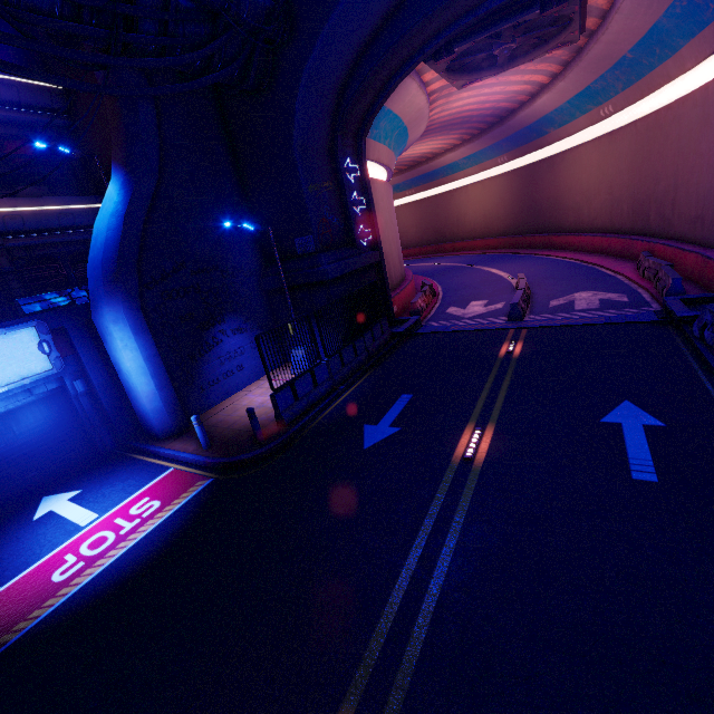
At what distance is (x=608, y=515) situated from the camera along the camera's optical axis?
5758 millimetres

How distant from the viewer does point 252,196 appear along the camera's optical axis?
14641 mm

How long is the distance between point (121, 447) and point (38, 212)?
10375 millimetres

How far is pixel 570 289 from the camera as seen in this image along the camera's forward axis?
61.7 ft

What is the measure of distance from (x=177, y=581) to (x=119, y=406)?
7.89 metres

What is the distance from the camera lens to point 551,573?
16.7 feet

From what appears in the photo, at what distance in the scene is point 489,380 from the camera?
11031 millimetres

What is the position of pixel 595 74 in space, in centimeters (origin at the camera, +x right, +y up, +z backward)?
(1333, 1583, -1998)

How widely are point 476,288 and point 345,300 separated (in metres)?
13.7

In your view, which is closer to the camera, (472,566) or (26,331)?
(472,566)

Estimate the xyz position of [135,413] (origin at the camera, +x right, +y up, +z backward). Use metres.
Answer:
(-7.95, -2.02, -12.82)

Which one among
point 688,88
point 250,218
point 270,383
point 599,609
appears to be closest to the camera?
point 599,609

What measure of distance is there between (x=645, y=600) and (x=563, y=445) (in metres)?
3.34

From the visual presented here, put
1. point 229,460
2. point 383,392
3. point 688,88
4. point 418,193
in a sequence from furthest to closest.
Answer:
point 418,193 > point 688,88 > point 383,392 > point 229,460

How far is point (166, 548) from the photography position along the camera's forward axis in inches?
283

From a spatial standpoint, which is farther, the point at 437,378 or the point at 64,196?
the point at 64,196

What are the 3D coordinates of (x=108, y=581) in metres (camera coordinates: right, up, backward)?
(-4.66, -4.22, -6.70)

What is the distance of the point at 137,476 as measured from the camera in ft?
33.2

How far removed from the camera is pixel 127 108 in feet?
35.6

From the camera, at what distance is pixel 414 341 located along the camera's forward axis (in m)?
16.1

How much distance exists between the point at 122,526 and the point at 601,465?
10295 mm

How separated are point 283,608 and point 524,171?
39601mm

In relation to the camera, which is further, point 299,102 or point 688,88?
point 688,88
